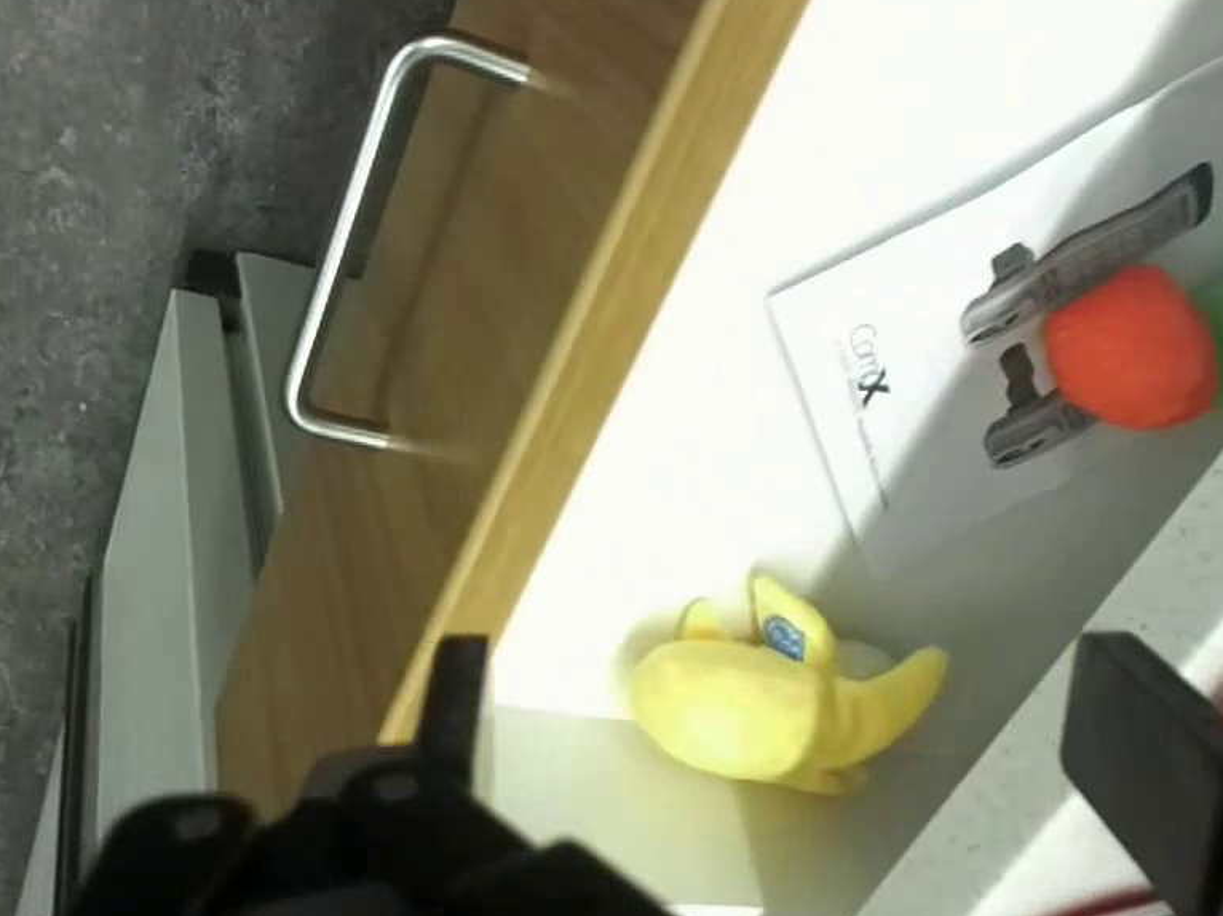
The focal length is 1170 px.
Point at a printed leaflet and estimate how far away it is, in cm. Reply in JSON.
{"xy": [914, 415], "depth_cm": 43.4}
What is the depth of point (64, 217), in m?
1.03
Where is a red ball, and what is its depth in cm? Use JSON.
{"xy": [1129, 348], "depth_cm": 40.8}
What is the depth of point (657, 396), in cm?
39.7
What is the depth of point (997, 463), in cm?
45.8
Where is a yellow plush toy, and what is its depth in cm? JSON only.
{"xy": [730, 712], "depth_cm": 43.4}
